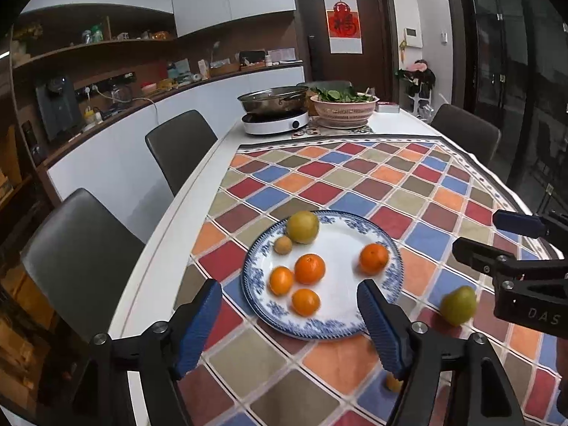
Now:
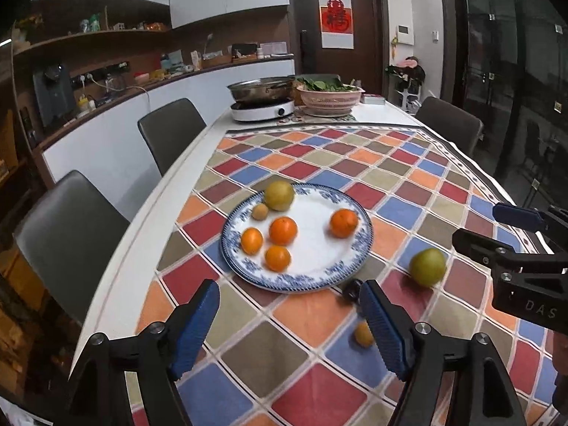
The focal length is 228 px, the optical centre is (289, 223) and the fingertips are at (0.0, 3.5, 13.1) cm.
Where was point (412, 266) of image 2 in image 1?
[443, 304]
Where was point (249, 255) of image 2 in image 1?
[275, 298]
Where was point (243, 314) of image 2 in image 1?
[271, 361]
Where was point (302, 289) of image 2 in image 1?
[333, 336]
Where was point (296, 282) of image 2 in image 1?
[326, 329]
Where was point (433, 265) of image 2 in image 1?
[465, 303]
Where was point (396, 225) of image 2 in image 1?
[425, 256]
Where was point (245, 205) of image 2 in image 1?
[266, 237]
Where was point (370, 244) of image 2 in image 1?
[401, 282]
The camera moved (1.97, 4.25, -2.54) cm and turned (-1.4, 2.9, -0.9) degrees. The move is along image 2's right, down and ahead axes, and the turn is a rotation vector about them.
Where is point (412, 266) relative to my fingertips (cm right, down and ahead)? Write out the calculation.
In image 1: (443, 304)
Lens distortion: too large to triangulate
Estimated depth ≈ 24.5 cm
Right of the camera ≈ 14.9 cm
Down from the camera ≈ 5.2 cm
Offset = (right, down, depth) - fingertips = (14.9, 5.2, 24.5) - (0.0, 3.5, 13.1) = (14.9, 1.7, 11.4) cm
Would the fingertips close on that exact spot? no
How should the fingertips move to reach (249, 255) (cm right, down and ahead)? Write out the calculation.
In image 1: (275, 298)
Lens distortion: small
Without the rotation = (275, 298) rotated by (1.4, -2.9, 0.9) degrees = (262, 292)
Parallax in y = 292 - 255 = 37 px
Pixels from centre = 292 - 223 = 69 px
Depth = (focal length · move down - pixels from centre · move ahead) / parallax = (228 · 4.25 - 69 · (-2.54)) / 37 = (969 - (-175.26)) / 37 = 1144.26 / 37 = 30.9 cm
Right of the camera = (x - centre x) · depth / focal length = (249 - 289) · 30.9 / 228 = -5.4 cm
Down from the camera = (y - centre y) · depth / focal length = (255 - 223) · 30.9 / 228 = 4.3 cm
Offset = (right, down, depth) - fingertips = (-5.4, 4.3, 30.9) - (0.0, 3.5, 13.1) = (-5.4, 0.8, 17.8) cm
Would the fingertips close on that exact spot? no
